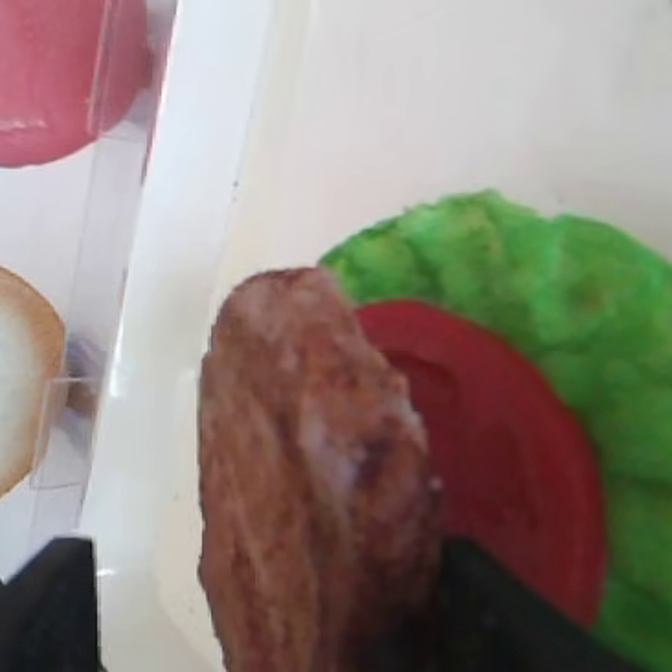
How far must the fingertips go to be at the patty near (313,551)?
About 1.3 centimetres
